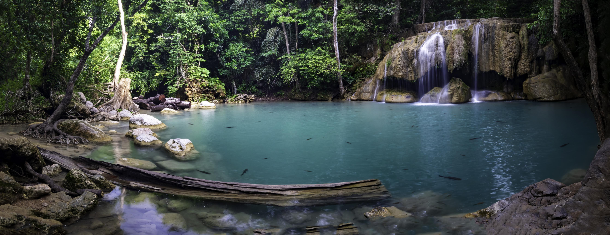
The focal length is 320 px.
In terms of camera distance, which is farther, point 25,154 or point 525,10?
point 525,10

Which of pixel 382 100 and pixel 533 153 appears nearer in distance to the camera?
pixel 533 153

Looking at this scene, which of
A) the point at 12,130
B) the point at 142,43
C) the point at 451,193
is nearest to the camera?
the point at 451,193

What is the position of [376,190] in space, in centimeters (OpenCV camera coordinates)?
(93, 95, 412)

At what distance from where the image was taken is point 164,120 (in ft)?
41.6

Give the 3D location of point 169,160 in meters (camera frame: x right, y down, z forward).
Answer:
(-2.71, 0.85, 6.31)

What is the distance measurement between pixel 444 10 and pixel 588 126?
52.4 ft

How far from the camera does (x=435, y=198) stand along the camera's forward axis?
13.4ft

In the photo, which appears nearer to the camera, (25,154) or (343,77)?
(25,154)

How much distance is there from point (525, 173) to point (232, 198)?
4497 millimetres

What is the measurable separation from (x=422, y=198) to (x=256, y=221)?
2.14 m

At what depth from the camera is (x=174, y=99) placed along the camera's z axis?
18.4m

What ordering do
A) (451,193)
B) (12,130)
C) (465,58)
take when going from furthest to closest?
1. (465,58)
2. (12,130)
3. (451,193)

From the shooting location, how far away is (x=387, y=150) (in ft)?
22.7

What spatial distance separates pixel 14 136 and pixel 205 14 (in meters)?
15.4

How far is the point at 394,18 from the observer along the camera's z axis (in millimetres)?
21266

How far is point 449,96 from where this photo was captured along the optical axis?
52.1 feet

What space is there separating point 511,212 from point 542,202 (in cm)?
26

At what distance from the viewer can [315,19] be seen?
21.4 metres

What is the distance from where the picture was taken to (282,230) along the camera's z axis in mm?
3305

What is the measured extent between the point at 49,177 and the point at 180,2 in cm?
1956

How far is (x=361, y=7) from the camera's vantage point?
2119 cm

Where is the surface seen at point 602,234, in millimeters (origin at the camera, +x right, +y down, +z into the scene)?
(1968, 774, 2090)
